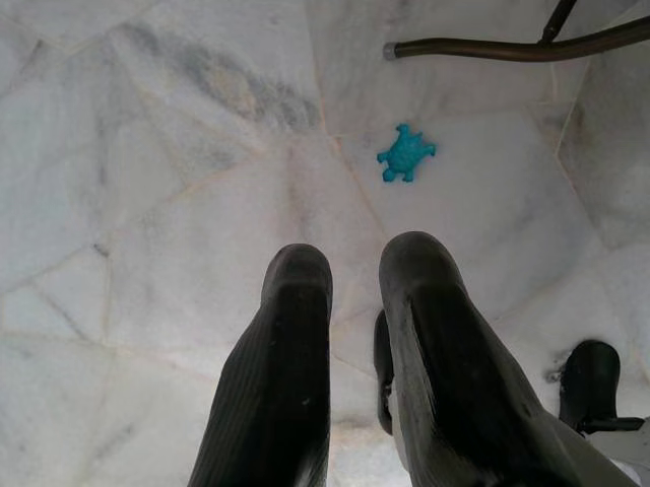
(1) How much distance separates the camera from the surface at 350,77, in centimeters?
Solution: 67.7 cm
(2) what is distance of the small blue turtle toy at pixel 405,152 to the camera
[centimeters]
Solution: 65.8 cm
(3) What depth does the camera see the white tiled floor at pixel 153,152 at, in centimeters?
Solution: 70.8 cm
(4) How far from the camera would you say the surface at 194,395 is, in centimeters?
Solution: 68.1 cm
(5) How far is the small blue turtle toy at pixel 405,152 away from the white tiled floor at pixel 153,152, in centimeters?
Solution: 42.5 cm
